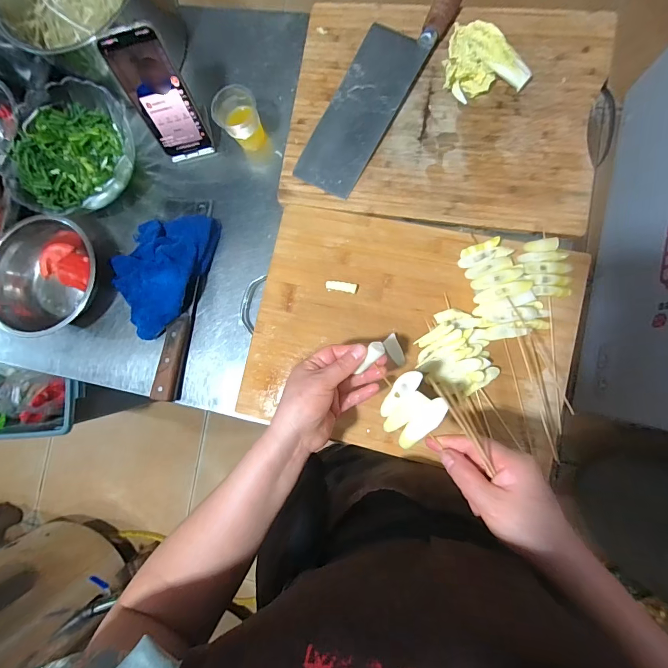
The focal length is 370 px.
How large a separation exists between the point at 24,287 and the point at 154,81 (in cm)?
35.9

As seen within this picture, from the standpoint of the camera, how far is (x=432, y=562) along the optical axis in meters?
0.250

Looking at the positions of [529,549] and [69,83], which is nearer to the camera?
[529,549]

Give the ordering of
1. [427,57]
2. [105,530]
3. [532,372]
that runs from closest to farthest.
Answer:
[532,372] < [427,57] < [105,530]

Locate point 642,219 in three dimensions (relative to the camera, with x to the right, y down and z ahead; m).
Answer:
(0.853, -0.316, 1.013)

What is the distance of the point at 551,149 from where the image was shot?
18.31 inches

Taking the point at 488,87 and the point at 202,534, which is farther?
the point at 488,87

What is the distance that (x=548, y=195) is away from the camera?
46.1 centimetres

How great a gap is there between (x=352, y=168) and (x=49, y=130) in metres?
0.450

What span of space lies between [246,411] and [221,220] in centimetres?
28.4

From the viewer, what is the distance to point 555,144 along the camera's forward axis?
1.523 feet

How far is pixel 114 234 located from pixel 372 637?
61.9cm

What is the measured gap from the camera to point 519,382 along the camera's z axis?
0.442m

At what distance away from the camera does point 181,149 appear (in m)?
0.546

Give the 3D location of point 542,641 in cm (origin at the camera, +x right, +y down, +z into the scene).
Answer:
(11.9, 17.6, 21.0)

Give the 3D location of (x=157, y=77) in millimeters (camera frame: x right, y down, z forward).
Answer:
(-224, -325, 465)

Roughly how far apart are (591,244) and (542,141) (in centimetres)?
97.8

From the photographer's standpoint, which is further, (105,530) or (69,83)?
(105,530)

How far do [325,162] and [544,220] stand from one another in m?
0.295

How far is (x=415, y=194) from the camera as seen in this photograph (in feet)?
1.600

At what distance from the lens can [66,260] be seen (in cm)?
54.0

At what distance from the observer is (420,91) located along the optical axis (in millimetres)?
501

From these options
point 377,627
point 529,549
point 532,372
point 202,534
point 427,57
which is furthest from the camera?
point 427,57
